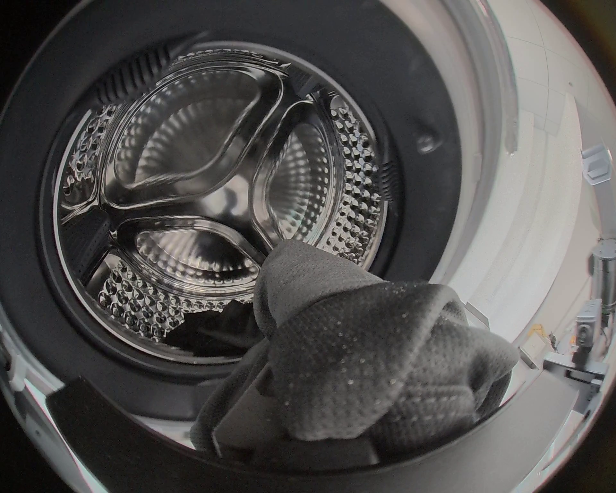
<question>Would the drum at pixel (192, 187) be more than 400 millimetres from the camera in this shot?</question>
<answer>No</answer>
<question>Determine whether the spot at pixel (249, 101) or the spot at pixel (193, 365) is closer to the camera.</question>
<answer>The spot at pixel (193, 365) is closer to the camera.</answer>
<question>i need the depth for the spot at pixel (230, 251)
Use millimeters. A rough figure will do.</question>
<answer>Roughly 347 millimetres from the viewpoint.</answer>
<question>At what distance from the camera does the spot at pixel (241, 135) appear (millimeters)? A rough figure will do.</question>
<answer>The spot at pixel (241, 135) sits about 236 millimetres away.</answer>
<question>Given the spot at pixel (269, 211) and the spot at pixel (310, 204), return the one farther from the camera.</question>
<answer>It would be the spot at pixel (310, 204).</answer>
<question>If I drew a straight line from the spot at pixel (310, 204) to the spot at pixel (249, 101), how long would it be (millimeters)? A rough figure will do.</question>
<answer>Straight line: 250 millimetres.</answer>
<question>What's the camera depth reading for the spot at pixel (290, 220) (millimeters)? A rough figure will do.</question>
<answer>I'd estimate 374 millimetres.</answer>
